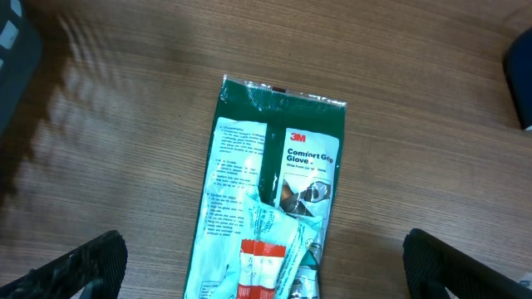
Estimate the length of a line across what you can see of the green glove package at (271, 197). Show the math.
Real size ≈ 12.5 cm
Opposite edges: (203, 186), (330, 208)
Size in the image = √((330 - 203)² + (208 - 186)²) = 129 px
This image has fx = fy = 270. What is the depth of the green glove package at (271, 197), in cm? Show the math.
Depth = focal length × real size / size in the image = 270 × 12.5 / 129 = 26.2 cm
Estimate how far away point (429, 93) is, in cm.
32.5
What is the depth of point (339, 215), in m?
0.284
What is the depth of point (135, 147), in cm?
26.6
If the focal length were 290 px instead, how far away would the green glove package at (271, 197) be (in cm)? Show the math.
Depth = focal length × real size / size in the image = 290 × 12.5 / 129 = 28.1 cm
